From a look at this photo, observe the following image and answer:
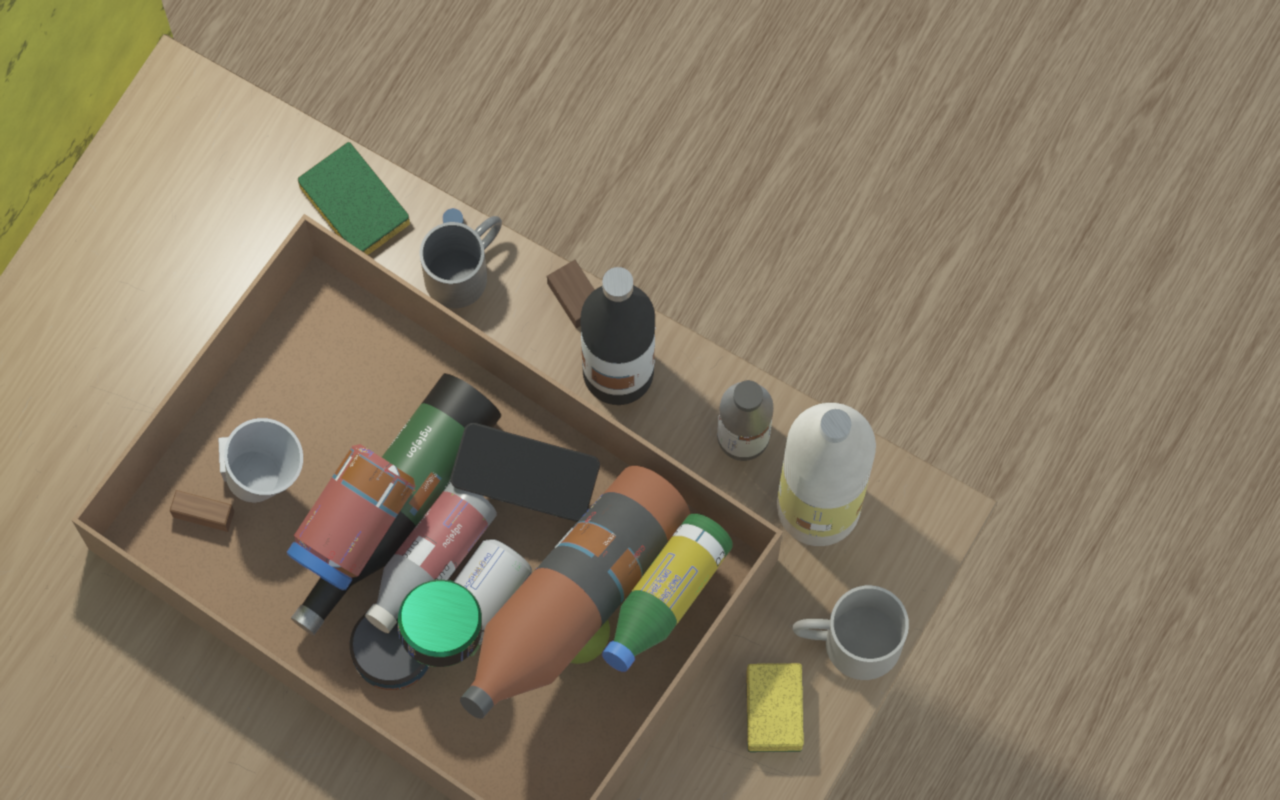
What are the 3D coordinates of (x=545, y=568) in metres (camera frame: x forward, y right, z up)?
(3.558, -0.095, -0.169)

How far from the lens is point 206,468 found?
3.736 meters

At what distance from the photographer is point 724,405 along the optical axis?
11.944ft

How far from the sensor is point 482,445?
3.653m

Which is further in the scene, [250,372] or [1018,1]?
[1018,1]

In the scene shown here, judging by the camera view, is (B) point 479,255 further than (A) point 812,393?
No

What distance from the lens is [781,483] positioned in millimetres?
3630

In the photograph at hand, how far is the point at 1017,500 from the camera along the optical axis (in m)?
4.558

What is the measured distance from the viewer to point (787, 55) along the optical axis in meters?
4.730

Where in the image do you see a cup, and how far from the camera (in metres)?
(261, 459), 3.698 metres

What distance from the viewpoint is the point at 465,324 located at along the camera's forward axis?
12.007 feet

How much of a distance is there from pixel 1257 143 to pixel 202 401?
1.627 m

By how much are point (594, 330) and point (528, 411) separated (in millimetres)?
214

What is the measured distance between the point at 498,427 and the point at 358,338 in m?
0.179

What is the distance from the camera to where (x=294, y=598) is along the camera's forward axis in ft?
12.129

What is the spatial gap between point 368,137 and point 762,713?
1.344 metres

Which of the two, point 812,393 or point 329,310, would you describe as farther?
point 812,393

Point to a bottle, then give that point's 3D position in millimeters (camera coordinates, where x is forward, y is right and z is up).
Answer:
[745, 420], at (3628, 108, -21)

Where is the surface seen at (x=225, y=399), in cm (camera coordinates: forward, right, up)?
(375.8, -43.8, 0.1)
